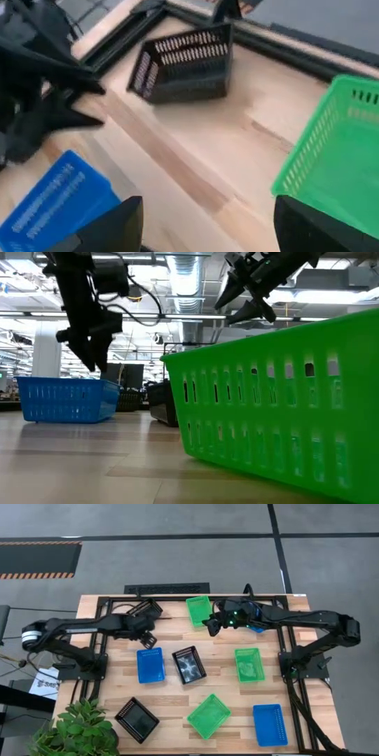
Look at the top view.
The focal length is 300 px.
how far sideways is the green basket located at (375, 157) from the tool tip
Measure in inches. right by 7.9 inches
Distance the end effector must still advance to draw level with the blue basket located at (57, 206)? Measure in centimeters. 29.7 centimeters
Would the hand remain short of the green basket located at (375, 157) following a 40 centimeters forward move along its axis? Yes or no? no
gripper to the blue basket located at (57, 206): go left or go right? left
